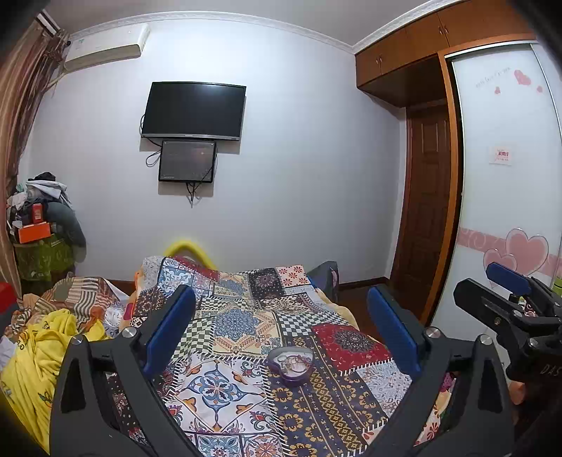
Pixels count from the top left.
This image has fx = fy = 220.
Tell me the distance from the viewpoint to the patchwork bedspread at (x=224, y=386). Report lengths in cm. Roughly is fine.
30 centimetres
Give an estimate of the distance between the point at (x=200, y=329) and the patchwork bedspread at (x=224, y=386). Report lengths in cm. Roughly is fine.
22 centimetres
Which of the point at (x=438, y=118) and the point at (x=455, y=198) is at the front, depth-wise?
The point at (x=455, y=198)
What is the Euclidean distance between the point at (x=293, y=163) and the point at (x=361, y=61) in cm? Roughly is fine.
134 centimetres
